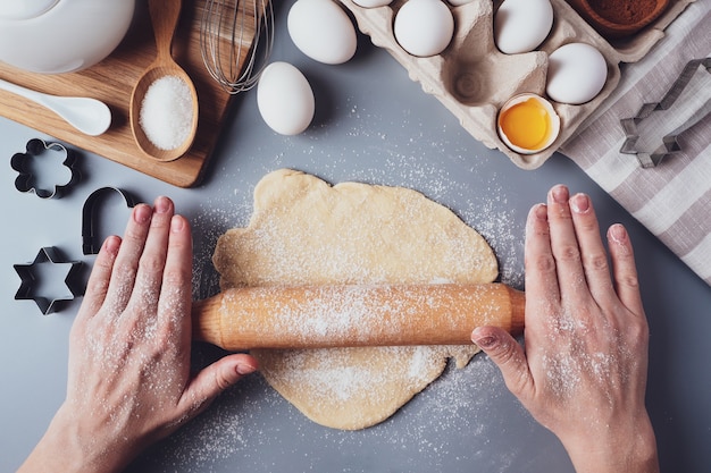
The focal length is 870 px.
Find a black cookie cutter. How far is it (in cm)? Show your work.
Location: (30, 176)
Edges: (10, 166), (78, 170)
Size in the image = √((78 − 10)² + (170 − 166)²) = 68 px
Real size ≈ 5.5 cm
Depth = focal length × real size / size in the image = 870 × 5.5 / 68 = 70.4 cm
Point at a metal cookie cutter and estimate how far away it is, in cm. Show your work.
Location: (665, 106)
Edges: (637, 159), (710, 58)
Size in the image = √((710 − 637)² + (159 − 58)²) = 125 px
Real size ≈ 9.4 cm
Depth = focal length × real size / size in the image = 870 × 9.4 / 125 = 65.4 cm
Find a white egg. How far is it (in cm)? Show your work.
Location: (285, 99)
Edges: (274, 62), (297, 134)
Size in the image = √((297 − 274)² + (134 − 62)²) = 76 px
Real size ≈ 5.6 cm
Depth = focal length × real size / size in the image = 870 × 5.6 / 76 = 64.1 cm
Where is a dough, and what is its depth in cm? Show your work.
Location: (351, 255)
Edges: (317, 178), (387, 416)
Size in the image = √((387 − 317)² + (416 − 178)²) = 248 px
Real size ≈ 19.5 cm
Depth = focal length × real size / size in the image = 870 × 19.5 / 248 = 68.4 cm
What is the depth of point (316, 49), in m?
0.657
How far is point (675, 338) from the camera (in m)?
0.694
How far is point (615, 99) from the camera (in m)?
0.668
